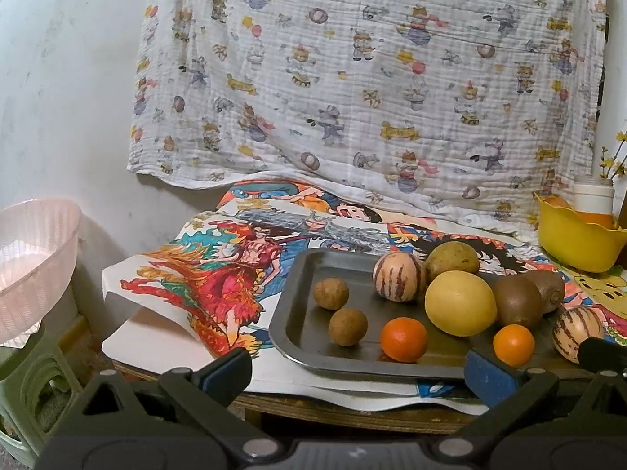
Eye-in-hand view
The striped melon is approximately 5.1 centimeters in width.
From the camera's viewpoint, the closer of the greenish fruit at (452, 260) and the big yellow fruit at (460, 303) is the big yellow fruit.
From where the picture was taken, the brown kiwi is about 28.4 centimeters away.
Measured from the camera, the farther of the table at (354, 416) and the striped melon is the striped melon.
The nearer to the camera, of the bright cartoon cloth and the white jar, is the bright cartoon cloth.
